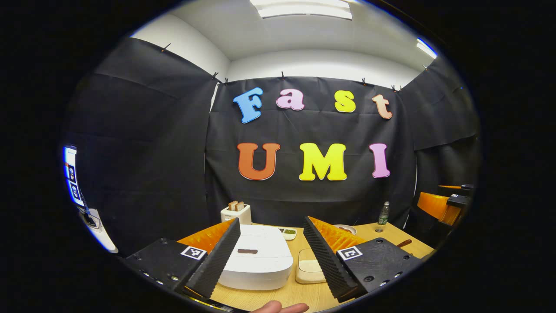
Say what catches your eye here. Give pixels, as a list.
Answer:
- wooden table [304,295]
- dark button strip [247,251]

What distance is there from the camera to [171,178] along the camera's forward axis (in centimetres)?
68.9

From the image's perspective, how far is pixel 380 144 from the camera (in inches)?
32.86

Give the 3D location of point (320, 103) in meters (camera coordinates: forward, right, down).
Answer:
(0.942, 0.332, -0.470)

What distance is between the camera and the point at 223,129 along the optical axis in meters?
0.996

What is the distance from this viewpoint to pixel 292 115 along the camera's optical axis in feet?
3.157

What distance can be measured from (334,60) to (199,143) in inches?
80.67

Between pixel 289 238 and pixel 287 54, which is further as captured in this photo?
pixel 287 54

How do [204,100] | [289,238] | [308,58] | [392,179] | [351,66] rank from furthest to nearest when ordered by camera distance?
[308,58] → [351,66] → [204,100] → [392,179] → [289,238]

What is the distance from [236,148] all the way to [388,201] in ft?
3.988

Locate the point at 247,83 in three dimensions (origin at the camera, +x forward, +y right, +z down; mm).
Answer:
(1048, -263, -756)

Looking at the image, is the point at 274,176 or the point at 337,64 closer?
the point at 274,176

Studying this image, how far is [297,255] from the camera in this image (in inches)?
17.49

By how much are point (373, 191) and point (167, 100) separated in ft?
5.214

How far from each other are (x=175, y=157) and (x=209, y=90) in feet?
2.223

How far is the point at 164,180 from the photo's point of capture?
2.112 feet

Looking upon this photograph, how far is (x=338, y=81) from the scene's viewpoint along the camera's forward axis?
933mm

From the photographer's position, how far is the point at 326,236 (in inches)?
3.77
